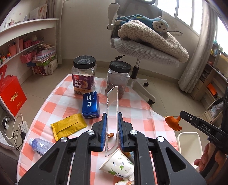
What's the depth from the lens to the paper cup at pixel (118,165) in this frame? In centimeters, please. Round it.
Somewhere near 17 centimeters.

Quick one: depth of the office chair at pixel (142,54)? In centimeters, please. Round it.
Depth: 38 centimeters.

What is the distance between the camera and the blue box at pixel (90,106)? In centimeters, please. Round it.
31 centimeters from the camera.

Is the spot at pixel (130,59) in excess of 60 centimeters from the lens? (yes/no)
Yes

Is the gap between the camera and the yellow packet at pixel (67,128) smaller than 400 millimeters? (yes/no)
Yes

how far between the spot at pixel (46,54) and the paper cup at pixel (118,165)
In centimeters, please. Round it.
It comes to 124 centimeters.

